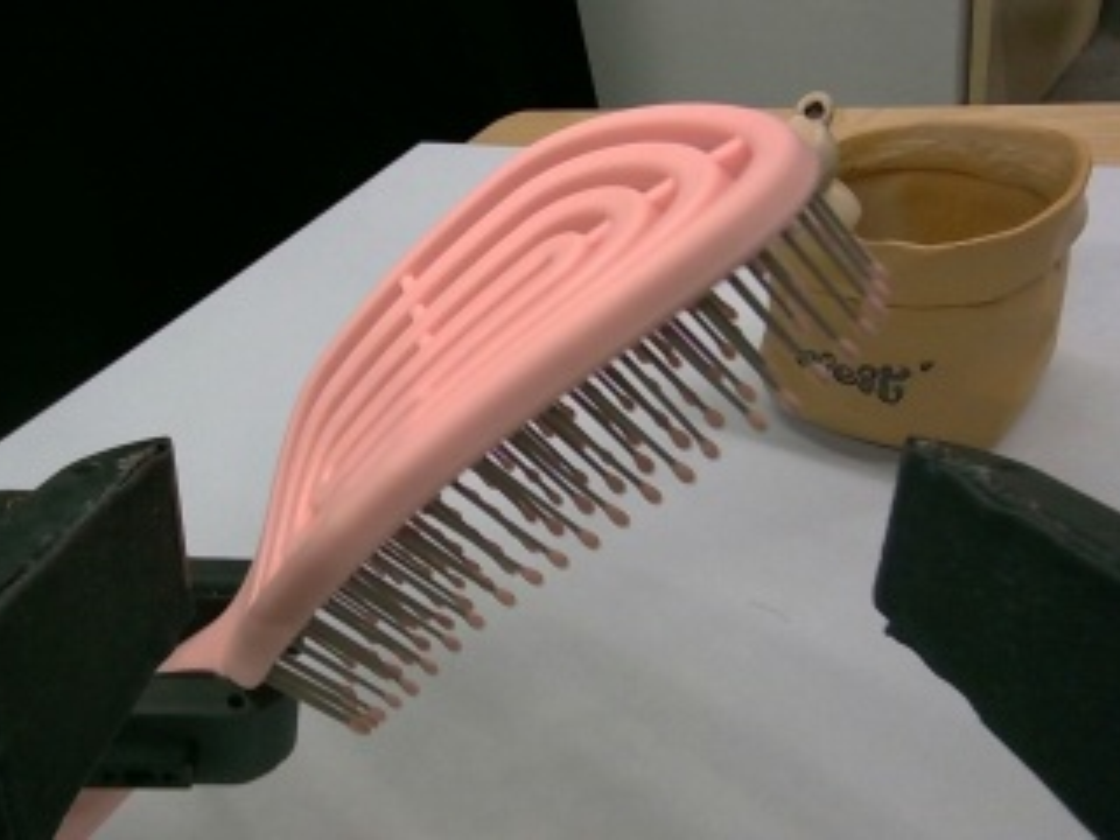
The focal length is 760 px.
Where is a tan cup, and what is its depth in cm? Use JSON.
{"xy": [971, 187], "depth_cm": 22.8}
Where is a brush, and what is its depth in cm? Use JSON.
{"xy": [537, 372], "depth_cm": 8.7}
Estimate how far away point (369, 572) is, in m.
0.108
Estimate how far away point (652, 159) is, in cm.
10.6
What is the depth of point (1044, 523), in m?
0.072
